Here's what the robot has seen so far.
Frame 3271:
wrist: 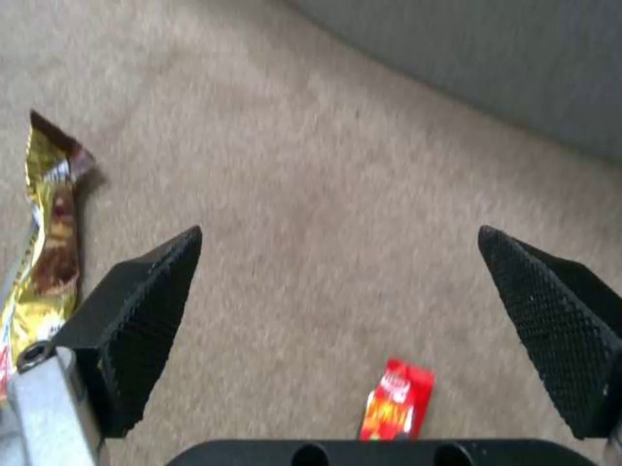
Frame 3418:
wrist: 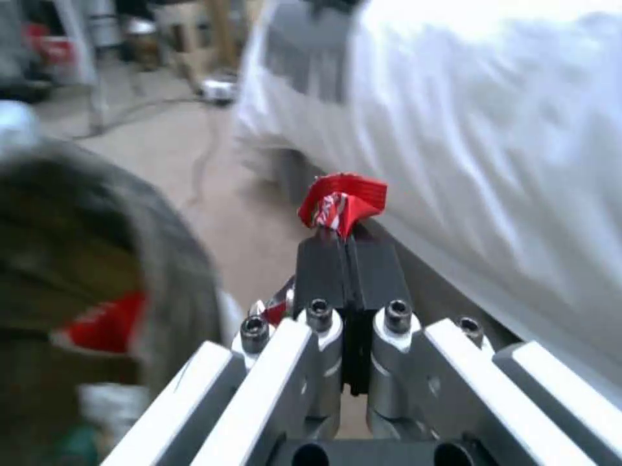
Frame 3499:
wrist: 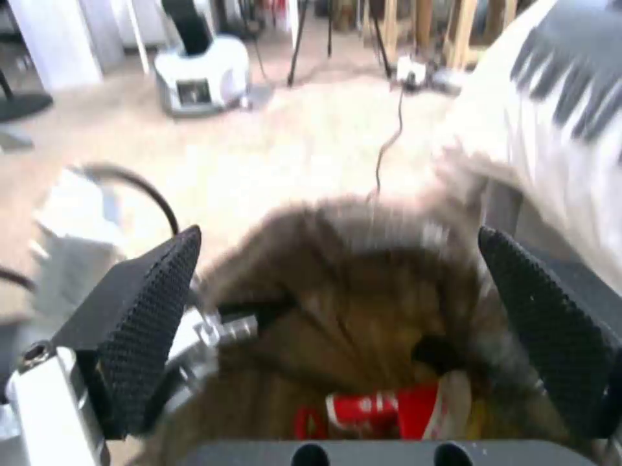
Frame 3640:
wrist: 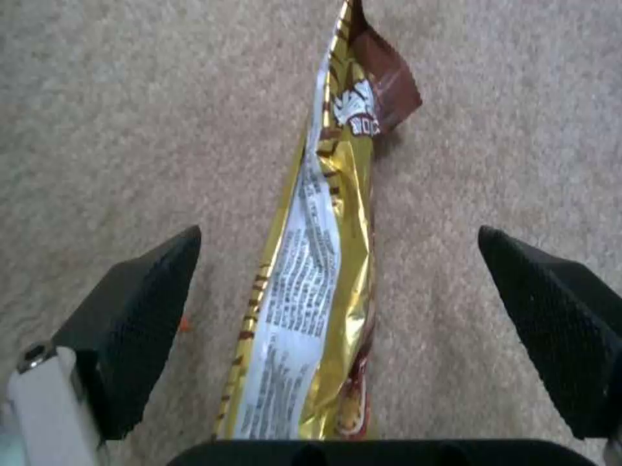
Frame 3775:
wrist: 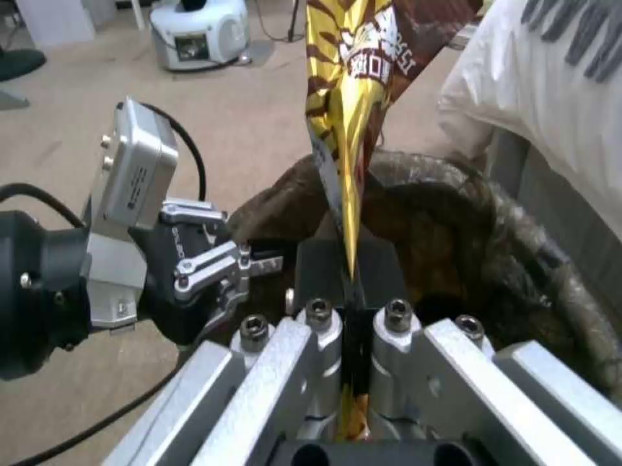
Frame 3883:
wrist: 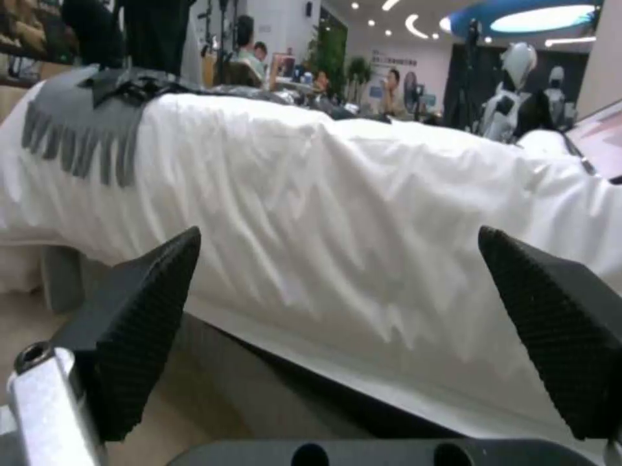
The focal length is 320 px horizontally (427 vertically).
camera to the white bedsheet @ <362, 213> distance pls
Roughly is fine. 40 centimetres
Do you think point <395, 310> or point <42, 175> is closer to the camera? point <395, 310>
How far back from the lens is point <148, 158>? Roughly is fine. 59 centimetres
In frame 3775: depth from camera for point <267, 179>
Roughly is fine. 111 centimetres
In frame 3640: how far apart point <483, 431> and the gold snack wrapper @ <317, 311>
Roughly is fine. 9 centimetres
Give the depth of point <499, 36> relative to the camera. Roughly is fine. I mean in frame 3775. 80 centimetres
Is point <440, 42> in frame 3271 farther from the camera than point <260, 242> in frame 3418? no
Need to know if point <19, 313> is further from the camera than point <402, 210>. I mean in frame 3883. yes
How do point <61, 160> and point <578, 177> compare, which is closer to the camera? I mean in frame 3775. point <578, 177>
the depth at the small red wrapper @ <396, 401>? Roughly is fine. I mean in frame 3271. 23 centimetres
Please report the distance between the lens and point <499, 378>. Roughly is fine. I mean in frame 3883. 32 centimetres
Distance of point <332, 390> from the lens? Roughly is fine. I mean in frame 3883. 51 centimetres
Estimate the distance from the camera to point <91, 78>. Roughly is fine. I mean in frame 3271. 36 centimetres
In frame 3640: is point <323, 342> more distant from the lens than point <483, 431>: no
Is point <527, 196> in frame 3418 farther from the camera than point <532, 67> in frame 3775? no
